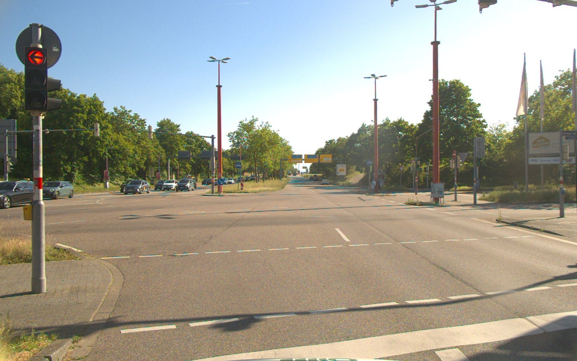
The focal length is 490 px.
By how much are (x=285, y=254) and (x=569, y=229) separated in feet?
33.0

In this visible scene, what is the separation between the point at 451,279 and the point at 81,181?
69.9 metres

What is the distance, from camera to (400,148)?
75311 millimetres

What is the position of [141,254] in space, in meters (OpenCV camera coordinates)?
(-3.20, 1.55, 10.23)

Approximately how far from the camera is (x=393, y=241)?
12.3 m

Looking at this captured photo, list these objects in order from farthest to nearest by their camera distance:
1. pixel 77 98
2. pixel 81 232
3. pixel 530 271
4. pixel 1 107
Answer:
pixel 1 107
pixel 77 98
pixel 81 232
pixel 530 271

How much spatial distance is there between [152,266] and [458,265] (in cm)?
559

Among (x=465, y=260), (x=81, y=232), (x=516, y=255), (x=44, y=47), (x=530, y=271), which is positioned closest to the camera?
(x=44, y=47)

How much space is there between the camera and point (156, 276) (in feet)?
25.7

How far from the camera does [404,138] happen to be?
72.6 metres

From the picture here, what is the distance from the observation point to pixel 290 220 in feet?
58.5

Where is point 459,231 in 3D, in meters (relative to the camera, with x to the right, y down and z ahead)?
(5.04, 1.56, 14.67)

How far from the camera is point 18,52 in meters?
6.60

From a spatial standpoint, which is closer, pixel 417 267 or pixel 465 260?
pixel 417 267

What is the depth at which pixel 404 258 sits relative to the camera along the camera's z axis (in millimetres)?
9897

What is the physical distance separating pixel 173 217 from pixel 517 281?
1387 centimetres

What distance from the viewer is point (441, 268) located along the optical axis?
867 centimetres

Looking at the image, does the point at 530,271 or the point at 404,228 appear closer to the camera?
the point at 530,271

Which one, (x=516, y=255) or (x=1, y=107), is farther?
(x=1, y=107)

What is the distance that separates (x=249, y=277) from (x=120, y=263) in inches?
110

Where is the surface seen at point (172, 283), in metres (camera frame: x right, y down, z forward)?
(-1.84, 1.54, 7.40)

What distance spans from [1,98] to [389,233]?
262 ft

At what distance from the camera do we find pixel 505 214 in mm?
21629
